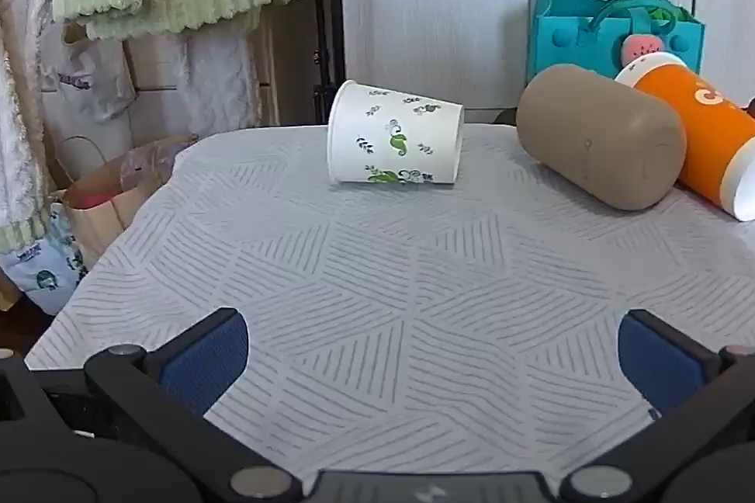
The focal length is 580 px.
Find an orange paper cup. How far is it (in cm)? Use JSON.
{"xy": [736, 167], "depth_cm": 32.5}
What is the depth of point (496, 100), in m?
1.100
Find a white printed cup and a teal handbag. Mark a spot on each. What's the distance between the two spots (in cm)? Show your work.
White printed cup: pixel (382, 135), depth ~ 35.6 cm
Teal handbag: pixel (585, 30), depth ~ 85.6 cm
Difference across the image ~ 34.2 cm
Depth difference = 85.6 - 35.6 = 50.0 cm
Distance = sqrt(difference across the image**2 + depth difference**2) = sqrt(34.2**2 + 50.0**2) = 60.6 cm
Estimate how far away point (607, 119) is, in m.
0.337
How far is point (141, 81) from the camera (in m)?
1.179
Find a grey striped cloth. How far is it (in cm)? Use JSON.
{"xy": [426, 328], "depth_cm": 25.7}
